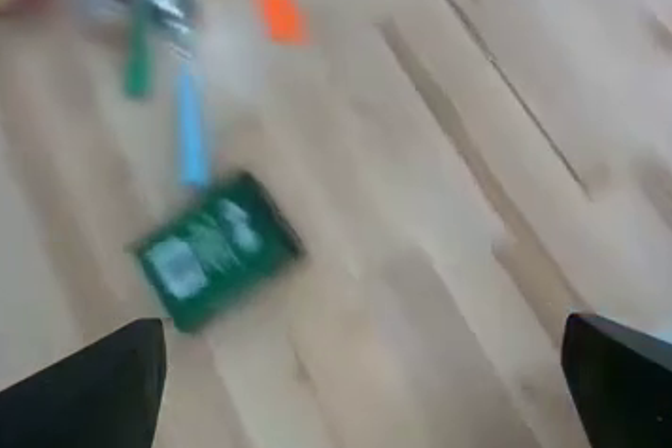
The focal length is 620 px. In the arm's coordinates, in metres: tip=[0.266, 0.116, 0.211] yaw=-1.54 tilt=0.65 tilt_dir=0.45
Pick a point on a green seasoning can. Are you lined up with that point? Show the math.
Green seasoning can: pixel (225, 246)
Where the gripper would land if lowered straight down: (471, 377)
Offset right in the image ≈ -0.124 m
Offset up in the image ≈ 0.070 m
Image right, in the arm's axes = (cos(yaw), sin(yaw)) = (cos(-1.54), sin(-1.54)) = (0.031, -1.000)
Image up, in the arm's axes = (-sin(yaw), cos(yaw)) = (1.000, 0.031)
Move = offset right × image right + offset up × image up = -0.124 × (0.031, -1.000) + 0.070 × (1.000, 0.031) = (0.066, 0.126) m
New position = tip + move = (0.266, 0.116) + (0.066, 0.126) = (0.332, 0.242) m
Length of the move = √(0.066² + 0.126²) = 0.142 m
Lined up (within 0.02 m)? 0.142 ≥ 0.02, so no
